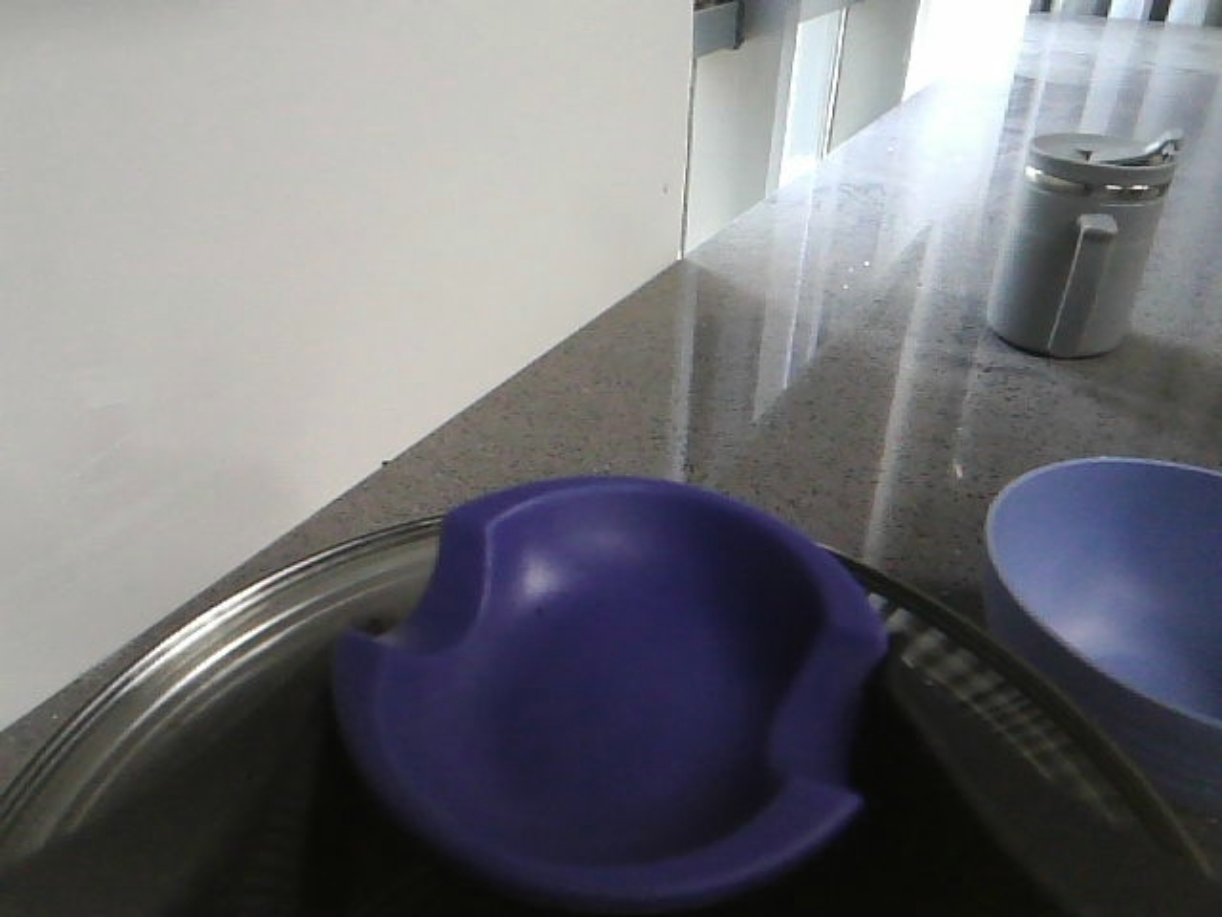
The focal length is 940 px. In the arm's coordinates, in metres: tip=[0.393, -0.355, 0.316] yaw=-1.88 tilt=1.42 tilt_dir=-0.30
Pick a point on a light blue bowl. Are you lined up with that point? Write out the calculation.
Light blue bowl: at (1104, 545)
Spot straight below the gripper: (609, 687)
Error right in the image: about 0.195 m
Error up in the image: about 0.219 m
Image right, in the arm's axes = (cos(yaw), sin(yaw)) = (cos(-1.88), sin(-1.88)) = (-0.304, -0.953)
Image up, in the arm's axes = (-sin(yaw), cos(yaw)) = (0.953, -0.304)
Move = error right * image right + error up * image up = 0.195 * (-0.304, -0.953) + 0.219 * (0.953, -0.304) = (0.149, -0.252) m
New position = tip + move = (0.393, -0.355) + (0.149, -0.252) = (0.542, -0.607) m
Distance to move = sqrt(0.149^2 + (-0.252)^2) = 0.293 m
Lined up (within 0.02 m)? 0.293 >= 0.02, so no
